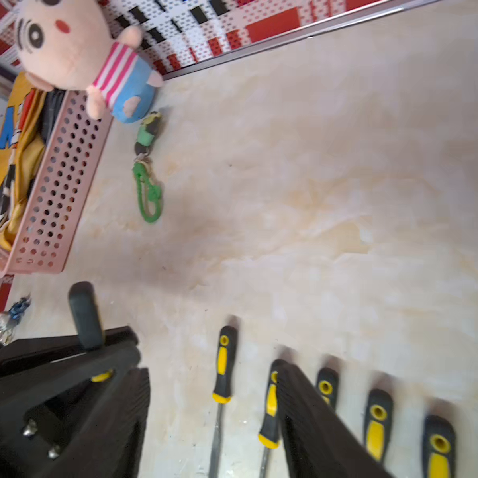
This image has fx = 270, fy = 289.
the handle at pixel 229,334 left/right of gripper = Right
end effector approach distance the handle at pixel 229,334 = 12.0 cm
